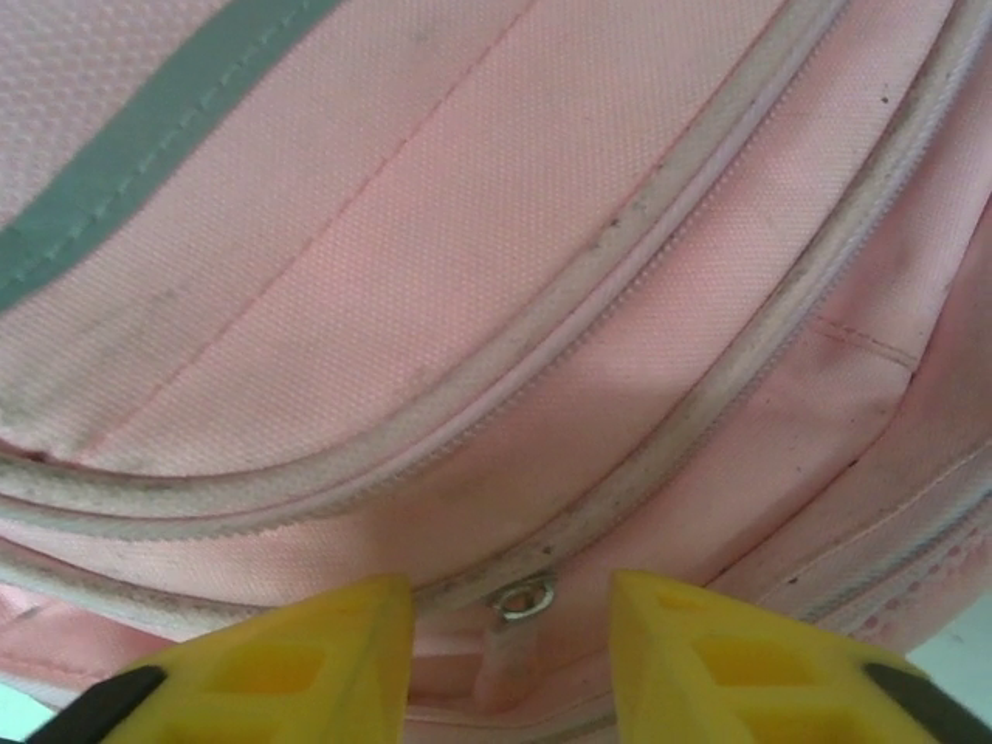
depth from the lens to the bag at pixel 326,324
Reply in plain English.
From the lens, the bag is about 81 mm away.

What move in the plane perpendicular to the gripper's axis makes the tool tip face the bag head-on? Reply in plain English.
The gripper is lined up with the bag once it moves 24 mm left and 43 mm up.

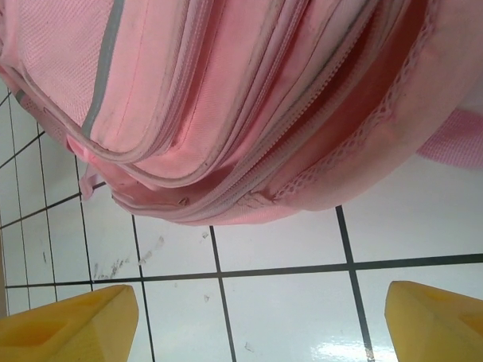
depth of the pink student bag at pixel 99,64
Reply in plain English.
From the lens, the pink student bag is about 170 mm away.

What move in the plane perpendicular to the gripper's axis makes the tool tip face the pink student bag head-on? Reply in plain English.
The gripper is lined up with the pink student bag once it moves 87 mm left and 55 mm up.

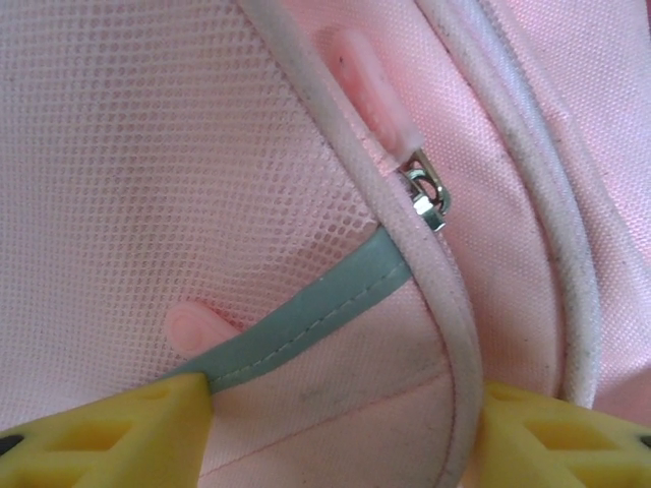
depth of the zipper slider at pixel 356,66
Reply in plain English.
From the lens, the zipper slider at pixel 356,66 is about 72 mm away.

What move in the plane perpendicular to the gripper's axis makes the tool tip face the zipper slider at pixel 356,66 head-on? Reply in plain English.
The gripper is lined up with the zipper slider at pixel 356,66 once it moves 4 mm right and 69 mm up.

